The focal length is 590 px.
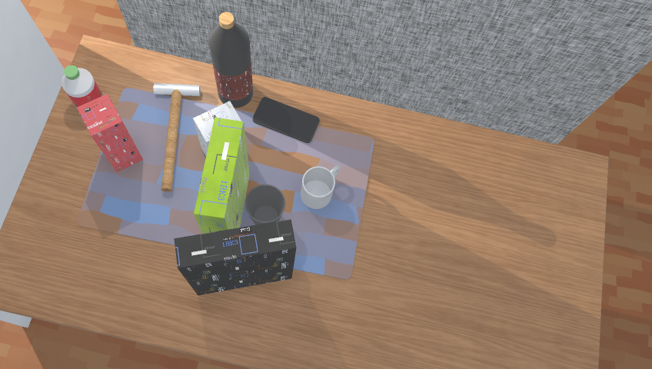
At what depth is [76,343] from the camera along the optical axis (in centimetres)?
190.2

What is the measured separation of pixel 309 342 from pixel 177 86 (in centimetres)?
69.1

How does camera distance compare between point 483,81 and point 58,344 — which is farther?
point 58,344

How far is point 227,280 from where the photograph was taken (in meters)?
1.224

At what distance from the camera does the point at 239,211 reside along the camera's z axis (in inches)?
51.63

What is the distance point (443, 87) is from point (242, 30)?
71.8 cm

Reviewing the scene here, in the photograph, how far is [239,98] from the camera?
143.6cm

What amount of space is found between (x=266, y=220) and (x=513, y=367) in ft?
2.123

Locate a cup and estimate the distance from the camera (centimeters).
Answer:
(264, 204), 138.3 centimeters

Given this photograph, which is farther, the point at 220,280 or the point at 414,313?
the point at 414,313

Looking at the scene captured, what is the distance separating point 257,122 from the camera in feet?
4.779

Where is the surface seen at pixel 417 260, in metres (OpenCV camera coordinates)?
(0.215, 0.179, 1.382)

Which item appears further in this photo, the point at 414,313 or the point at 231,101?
the point at 231,101

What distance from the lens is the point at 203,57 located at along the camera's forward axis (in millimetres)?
1882

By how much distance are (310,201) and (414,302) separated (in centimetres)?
33.2

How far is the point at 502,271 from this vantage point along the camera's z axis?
4.562 feet

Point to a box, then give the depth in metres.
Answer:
(237, 257), 1.048 metres

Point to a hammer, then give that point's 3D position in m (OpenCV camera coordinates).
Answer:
[173,125], at (-0.366, -0.141, 1.416)

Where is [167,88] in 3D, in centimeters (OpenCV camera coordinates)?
(-38.9, -23.7, 144.8)

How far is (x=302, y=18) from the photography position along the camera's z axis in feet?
5.180
